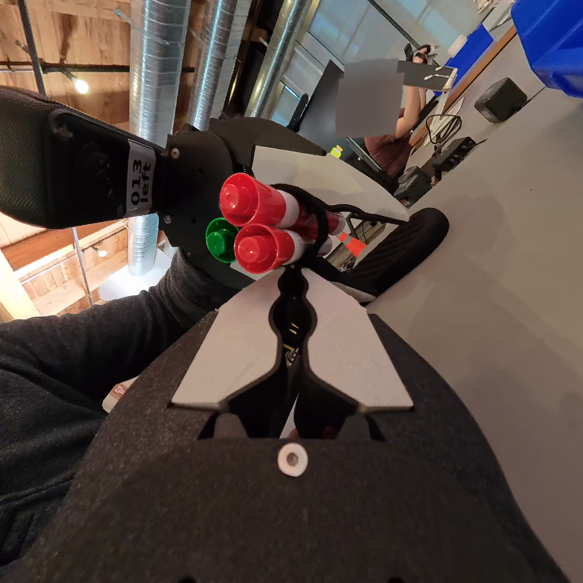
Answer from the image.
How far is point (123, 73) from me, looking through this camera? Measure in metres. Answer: Around 2.643 m.
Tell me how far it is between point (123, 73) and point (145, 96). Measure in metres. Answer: Around 0.639 m.
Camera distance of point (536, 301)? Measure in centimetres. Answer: Around 13.2 cm.
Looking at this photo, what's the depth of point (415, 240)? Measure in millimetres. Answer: Around 276 mm.
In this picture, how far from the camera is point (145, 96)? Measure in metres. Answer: Around 2.399 m.
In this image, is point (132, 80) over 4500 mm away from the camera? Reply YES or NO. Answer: NO.
